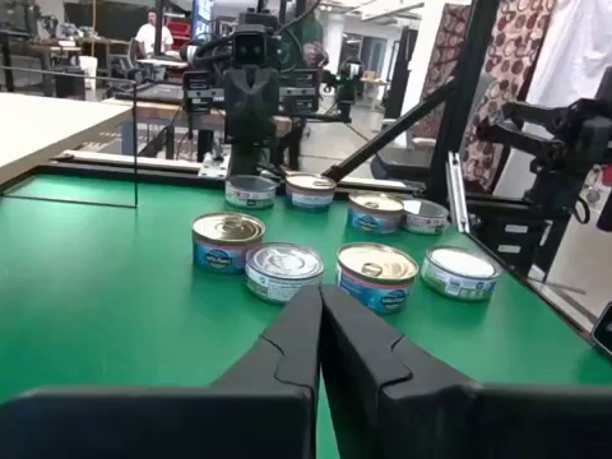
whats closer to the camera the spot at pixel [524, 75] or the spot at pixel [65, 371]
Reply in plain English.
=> Of the spot at pixel [524, 75] and the spot at pixel [65, 371], nearest the camera position is the spot at pixel [65, 371].
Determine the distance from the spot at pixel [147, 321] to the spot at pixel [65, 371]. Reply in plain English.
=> The distance separating the spot at pixel [147, 321] and the spot at pixel [65, 371] is roughly 8.2 centimeters.
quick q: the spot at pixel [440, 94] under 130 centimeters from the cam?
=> yep
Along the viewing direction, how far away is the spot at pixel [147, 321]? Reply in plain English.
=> In camera coordinates, the spot at pixel [147, 321] has a depth of 37.2 centimeters.
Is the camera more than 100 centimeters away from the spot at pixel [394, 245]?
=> nope
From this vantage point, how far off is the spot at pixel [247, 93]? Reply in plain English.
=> The spot at pixel [247, 93] is at a depth of 50.8 centimeters.
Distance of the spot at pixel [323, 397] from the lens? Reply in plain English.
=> The distance between the lens and the spot at pixel [323, 397] is 31.7 centimeters.
